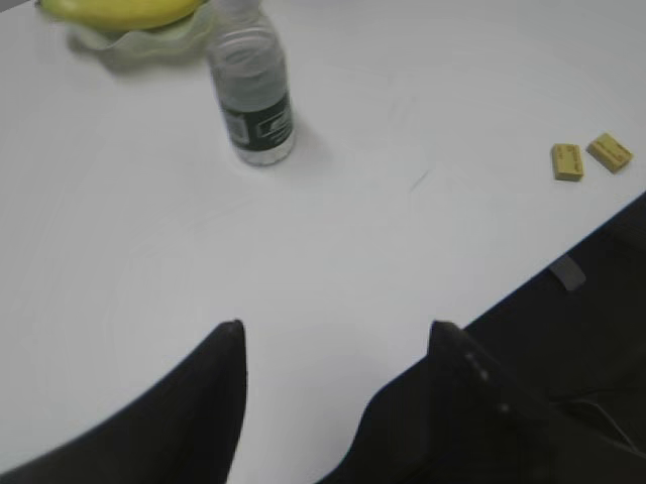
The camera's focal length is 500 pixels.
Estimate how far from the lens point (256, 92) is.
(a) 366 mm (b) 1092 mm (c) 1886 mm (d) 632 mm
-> a
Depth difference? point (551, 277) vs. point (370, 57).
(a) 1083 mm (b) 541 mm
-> b
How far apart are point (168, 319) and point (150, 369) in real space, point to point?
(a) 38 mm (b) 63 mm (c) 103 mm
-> a
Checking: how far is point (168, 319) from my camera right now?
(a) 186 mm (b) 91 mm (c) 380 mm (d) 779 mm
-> c
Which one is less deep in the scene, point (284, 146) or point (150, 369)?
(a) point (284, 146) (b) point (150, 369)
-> b
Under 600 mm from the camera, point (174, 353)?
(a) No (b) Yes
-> b
